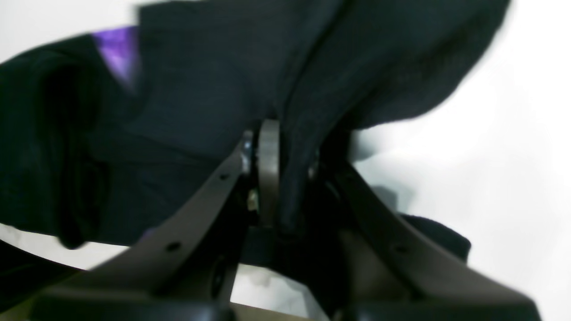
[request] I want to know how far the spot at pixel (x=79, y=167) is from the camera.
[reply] ~206 millimeters.
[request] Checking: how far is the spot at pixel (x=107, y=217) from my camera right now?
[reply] ~209 millimeters.
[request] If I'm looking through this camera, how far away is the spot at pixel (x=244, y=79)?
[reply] ~169 millimeters.
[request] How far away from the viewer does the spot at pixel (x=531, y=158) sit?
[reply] ~148 millimeters.
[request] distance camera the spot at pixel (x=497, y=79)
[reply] ~145 millimeters.
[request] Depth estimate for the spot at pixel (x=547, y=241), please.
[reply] ~153 millimeters.
